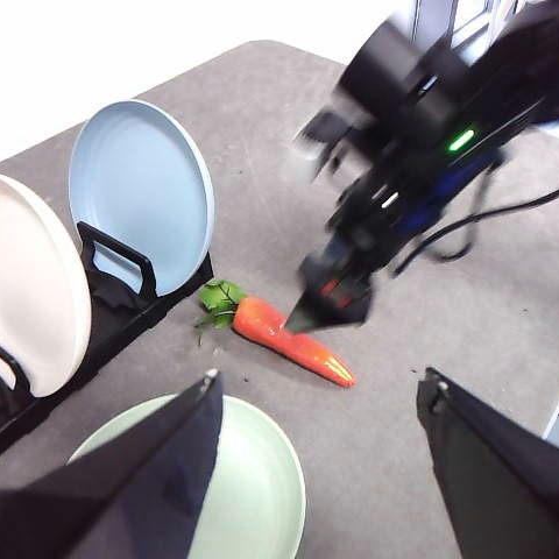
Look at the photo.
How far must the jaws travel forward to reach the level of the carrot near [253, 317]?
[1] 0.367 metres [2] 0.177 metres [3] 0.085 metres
[1] 0.367 metres
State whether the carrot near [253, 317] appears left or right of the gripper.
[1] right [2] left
[2] left
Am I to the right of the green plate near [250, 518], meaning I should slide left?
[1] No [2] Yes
[2] Yes
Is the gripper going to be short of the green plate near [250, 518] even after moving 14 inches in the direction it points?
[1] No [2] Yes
[1] No
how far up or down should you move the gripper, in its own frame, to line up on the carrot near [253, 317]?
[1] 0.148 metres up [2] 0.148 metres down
[2] 0.148 metres down
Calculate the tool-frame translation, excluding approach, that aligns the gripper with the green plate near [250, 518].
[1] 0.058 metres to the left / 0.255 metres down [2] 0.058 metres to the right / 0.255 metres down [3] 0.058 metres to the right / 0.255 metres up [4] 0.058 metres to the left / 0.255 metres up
[1] 0.058 metres to the left / 0.255 metres down
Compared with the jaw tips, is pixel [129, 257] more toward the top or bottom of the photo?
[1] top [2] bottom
[1] top
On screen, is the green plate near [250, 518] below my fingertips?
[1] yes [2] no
[1] yes
